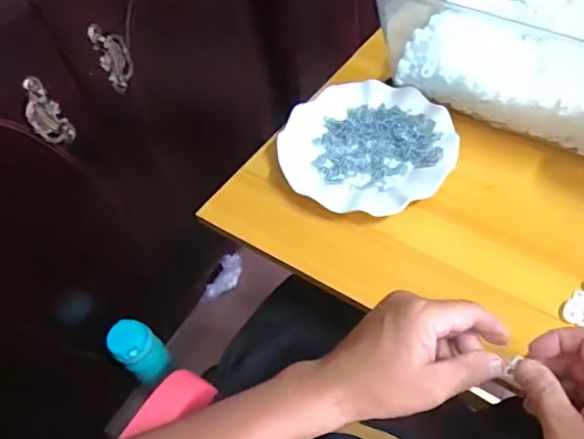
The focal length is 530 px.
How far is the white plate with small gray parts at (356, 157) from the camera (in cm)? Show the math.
Endpoints: (275, 145), (459, 145)
True size ≈ 19.9 cm
Size in pixels = 459 − 275 = 184 px
Depth = focal length × true size ÷ size in pixels = 530 × 19.9 ÷ 184 = 57.3 cm
